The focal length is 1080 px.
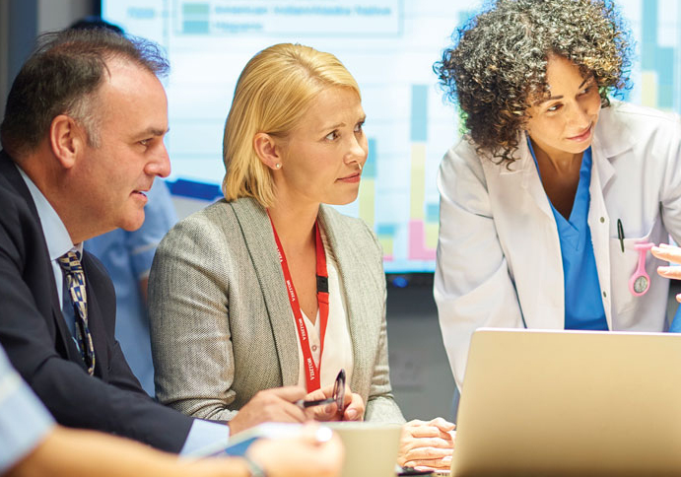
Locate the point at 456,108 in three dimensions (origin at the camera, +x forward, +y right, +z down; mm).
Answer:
(3084, 332, -369)

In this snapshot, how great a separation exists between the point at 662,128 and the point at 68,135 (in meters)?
1.63

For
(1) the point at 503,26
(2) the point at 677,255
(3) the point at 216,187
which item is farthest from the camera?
(3) the point at 216,187

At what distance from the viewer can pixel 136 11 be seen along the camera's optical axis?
12.7 ft

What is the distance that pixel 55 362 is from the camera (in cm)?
159

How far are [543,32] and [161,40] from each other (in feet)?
5.21

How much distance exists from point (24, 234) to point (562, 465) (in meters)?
0.90

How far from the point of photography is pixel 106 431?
161cm

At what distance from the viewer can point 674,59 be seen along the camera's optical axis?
396 cm

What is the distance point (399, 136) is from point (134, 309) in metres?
1.21

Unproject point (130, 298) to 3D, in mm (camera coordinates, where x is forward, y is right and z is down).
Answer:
(3228, -620, 177)

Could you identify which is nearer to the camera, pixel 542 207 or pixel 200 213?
pixel 200 213

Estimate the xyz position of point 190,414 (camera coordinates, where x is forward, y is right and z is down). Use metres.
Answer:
(2.11, -0.29, 0.34)

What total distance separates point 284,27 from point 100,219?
1990 mm

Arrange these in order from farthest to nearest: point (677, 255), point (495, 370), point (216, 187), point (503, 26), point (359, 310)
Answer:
point (216, 187) → point (503, 26) → point (359, 310) → point (677, 255) → point (495, 370)

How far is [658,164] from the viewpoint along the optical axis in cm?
283

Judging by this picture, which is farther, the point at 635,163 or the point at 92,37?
the point at 635,163

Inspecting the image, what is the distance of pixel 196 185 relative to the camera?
387cm

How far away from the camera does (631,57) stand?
2.94 metres

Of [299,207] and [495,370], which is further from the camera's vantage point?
[299,207]

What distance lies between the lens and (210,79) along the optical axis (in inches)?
152

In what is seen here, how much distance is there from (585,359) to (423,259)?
2.39 m

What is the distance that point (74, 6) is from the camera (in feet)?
12.8
